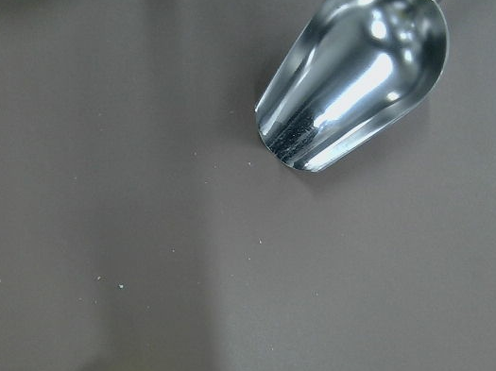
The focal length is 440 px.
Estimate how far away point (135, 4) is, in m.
0.345
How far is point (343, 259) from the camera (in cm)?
34.8
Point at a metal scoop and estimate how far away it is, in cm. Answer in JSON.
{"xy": [368, 56], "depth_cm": 31.4}
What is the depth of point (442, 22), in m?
0.290
